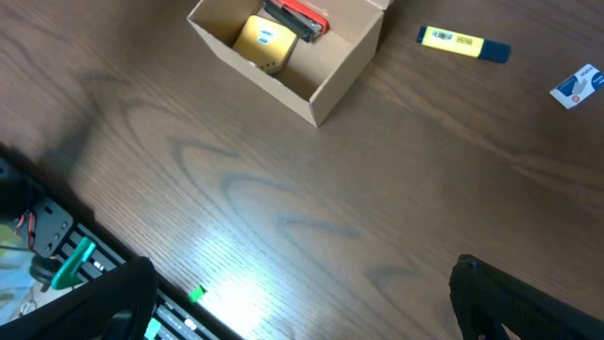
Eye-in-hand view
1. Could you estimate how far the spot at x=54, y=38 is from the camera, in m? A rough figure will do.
About 0.51 m.
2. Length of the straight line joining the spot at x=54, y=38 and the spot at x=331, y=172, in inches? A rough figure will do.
Somewhere around 21 in.
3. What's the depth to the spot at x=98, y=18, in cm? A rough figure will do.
51 cm from the camera.
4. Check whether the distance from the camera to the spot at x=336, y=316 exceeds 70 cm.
No
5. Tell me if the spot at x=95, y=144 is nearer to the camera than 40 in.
Yes
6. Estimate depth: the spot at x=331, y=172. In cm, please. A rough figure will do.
About 42 cm.
